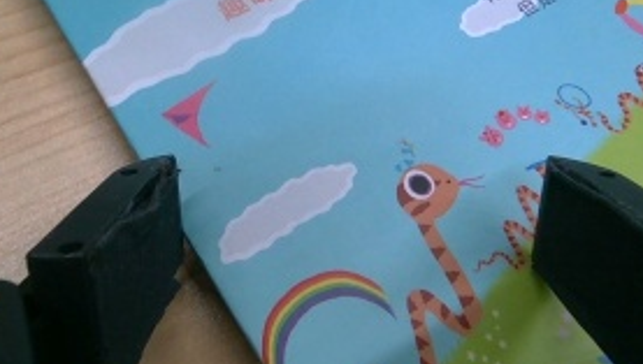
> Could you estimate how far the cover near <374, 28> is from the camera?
Estimated at 111 mm.
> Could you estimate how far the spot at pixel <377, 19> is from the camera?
Estimated at 115 mm.
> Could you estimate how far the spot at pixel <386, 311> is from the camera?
Estimated at 99 mm.
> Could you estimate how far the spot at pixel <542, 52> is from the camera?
Estimated at 110 mm.
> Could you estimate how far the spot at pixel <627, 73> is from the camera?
Estimated at 109 mm.
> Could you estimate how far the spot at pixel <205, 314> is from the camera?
Estimated at 104 mm.
